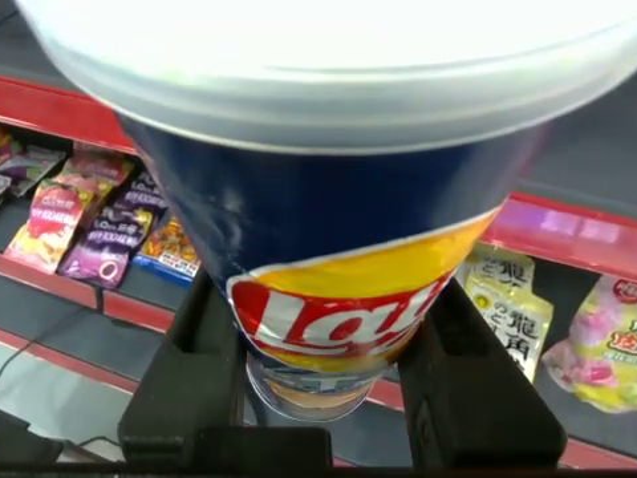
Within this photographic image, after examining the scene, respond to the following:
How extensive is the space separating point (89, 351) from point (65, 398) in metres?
0.159

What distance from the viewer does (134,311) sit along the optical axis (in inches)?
27.26

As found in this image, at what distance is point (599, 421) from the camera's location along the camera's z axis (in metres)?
0.635

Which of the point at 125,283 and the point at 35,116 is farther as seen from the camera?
the point at 125,283

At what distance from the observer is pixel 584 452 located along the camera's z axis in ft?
2.056

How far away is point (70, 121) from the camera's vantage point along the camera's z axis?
35.0cm

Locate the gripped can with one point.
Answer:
[348,227]

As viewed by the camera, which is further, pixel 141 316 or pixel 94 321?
pixel 94 321

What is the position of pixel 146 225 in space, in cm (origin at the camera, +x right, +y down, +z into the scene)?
(-30.6, -2.4, 75.1)

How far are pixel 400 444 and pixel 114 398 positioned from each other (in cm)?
70.0

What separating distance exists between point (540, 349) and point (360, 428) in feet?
1.513

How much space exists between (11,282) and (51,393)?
1.032ft

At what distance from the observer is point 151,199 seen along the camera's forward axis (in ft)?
2.569

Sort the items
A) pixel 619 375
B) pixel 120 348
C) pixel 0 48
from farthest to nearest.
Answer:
pixel 120 348 → pixel 619 375 → pixel 0 48

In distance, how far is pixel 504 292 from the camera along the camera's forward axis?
709 millimetres

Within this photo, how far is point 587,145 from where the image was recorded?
0.330 meters

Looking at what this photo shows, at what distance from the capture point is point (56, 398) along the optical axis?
105.3 cm

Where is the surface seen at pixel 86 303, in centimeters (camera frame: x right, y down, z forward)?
(-40.0, 11.2, 71.8)
